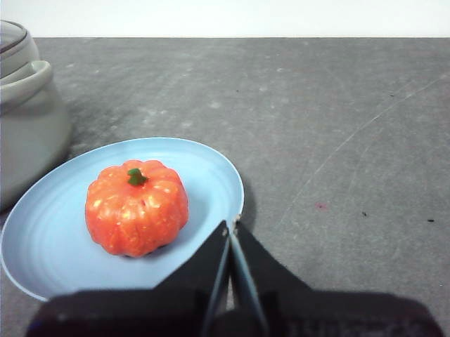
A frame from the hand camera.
Placing a thin print of this photo face up on a lightbox and looking down, which side would the plate at (x=49, y=239) appear on: left or right?
Left
From the middle of the image, which direction, right or left, should a sideways sweep go so that it reaches the border having never met the pumpkin?
Right
